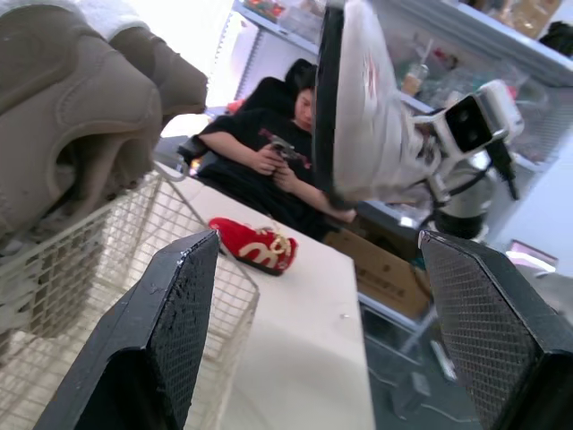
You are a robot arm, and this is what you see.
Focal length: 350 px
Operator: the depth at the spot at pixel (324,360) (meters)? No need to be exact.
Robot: Approximately 0.50 meters.
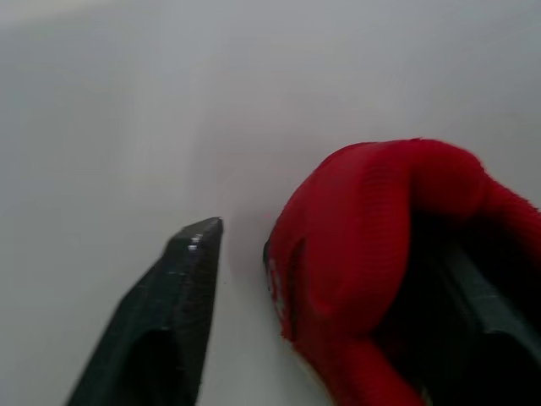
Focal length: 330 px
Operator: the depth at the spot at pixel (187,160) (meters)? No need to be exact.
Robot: Approximately 0.10 meters.
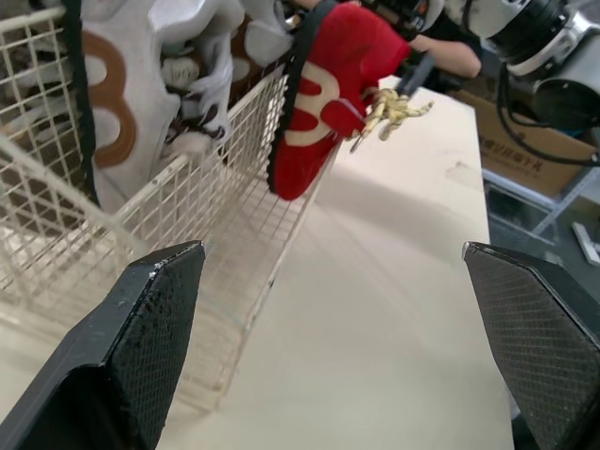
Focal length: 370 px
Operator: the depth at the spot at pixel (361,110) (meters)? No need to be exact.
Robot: Approximately 0.25 meters.
